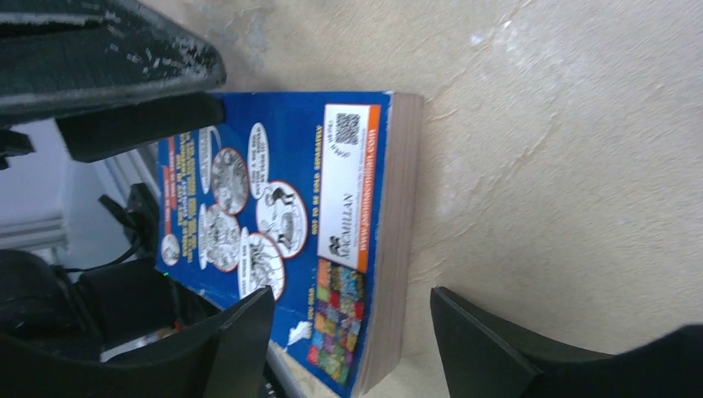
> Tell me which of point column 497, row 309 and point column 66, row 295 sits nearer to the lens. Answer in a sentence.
Point column 497, row 309 is nearer.
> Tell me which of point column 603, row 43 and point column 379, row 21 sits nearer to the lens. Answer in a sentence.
Point column 603, row 43 is nearer.
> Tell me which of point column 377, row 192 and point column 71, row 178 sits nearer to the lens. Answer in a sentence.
Point column 377, row 192 is nearer.
